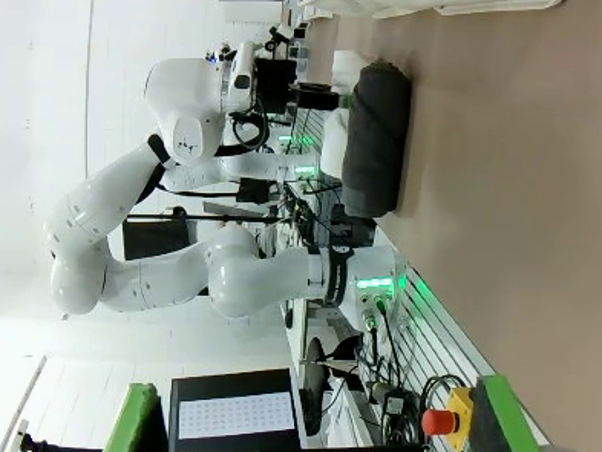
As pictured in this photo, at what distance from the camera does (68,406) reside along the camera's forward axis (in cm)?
345.8

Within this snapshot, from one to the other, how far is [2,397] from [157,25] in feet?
10.796

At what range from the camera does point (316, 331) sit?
98.11 inches

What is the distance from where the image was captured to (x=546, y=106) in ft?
1.349

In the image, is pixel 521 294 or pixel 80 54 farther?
pixel 80 54

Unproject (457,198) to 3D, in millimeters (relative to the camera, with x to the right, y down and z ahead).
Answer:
(165, -30, 574)

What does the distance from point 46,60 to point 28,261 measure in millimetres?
1889

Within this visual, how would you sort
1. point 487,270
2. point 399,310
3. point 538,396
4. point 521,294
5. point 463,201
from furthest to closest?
1. point 399,310
2. point 463,201
3. point 487,270
4. point 521,294
5. point 538,396

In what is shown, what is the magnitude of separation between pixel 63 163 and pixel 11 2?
157.5 cm

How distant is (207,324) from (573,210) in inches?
180.68

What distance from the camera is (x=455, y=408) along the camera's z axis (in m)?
0.722

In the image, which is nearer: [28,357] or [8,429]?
[8,429]

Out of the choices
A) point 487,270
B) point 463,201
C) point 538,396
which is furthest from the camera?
point 463,201

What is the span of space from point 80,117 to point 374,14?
441.0cm

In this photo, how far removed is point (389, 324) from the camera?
3.847 ft

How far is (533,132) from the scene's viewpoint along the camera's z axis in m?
0.429

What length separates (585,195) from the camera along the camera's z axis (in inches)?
14.11

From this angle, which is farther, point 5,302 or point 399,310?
point 5,302

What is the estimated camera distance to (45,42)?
14.486 feet

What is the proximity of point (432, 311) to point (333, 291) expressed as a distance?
25.9 cm

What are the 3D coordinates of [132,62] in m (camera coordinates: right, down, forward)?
(-1.492, -1.454, 4.638)

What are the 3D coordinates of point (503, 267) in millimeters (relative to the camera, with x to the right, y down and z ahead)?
(179, 36, 469)

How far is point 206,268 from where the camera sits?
1.125 metres
